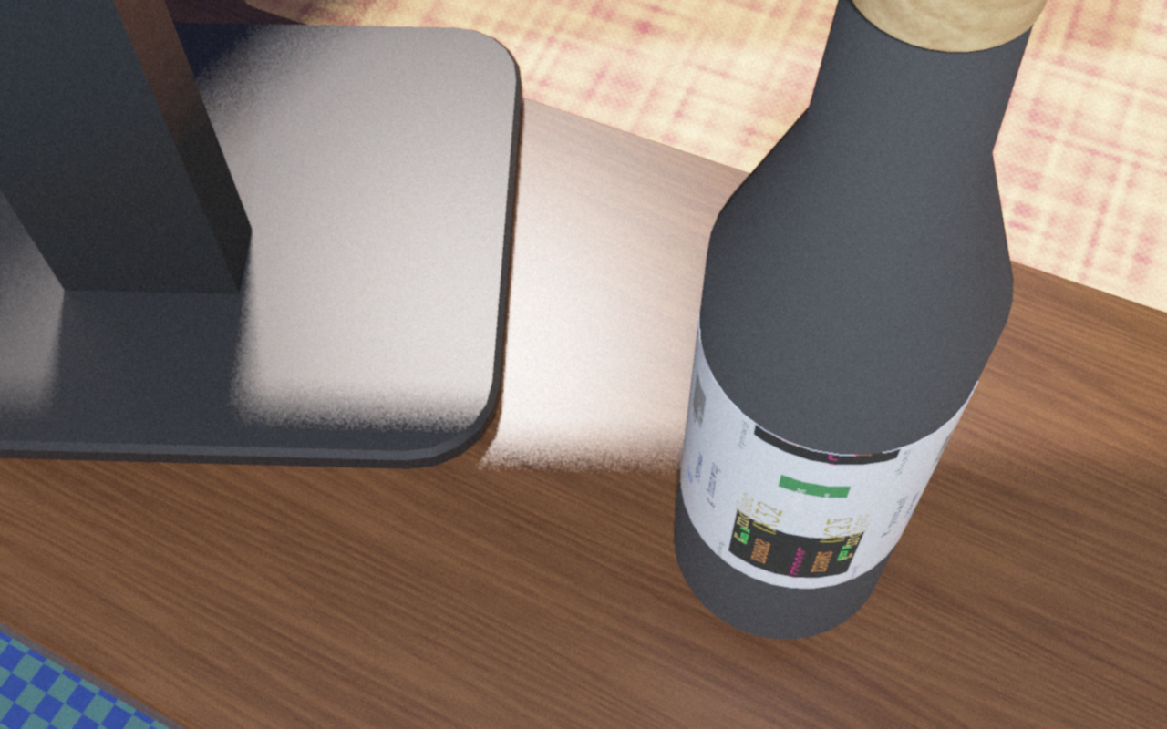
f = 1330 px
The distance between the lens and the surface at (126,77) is 329mm.
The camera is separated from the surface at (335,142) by 443mm.
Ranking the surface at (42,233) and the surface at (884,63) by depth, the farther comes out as the surface at (42,233).
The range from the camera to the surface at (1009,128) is 456mm.
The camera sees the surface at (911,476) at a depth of 286mm.
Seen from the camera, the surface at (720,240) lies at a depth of 258mm.
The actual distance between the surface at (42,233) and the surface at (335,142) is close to 100mm.
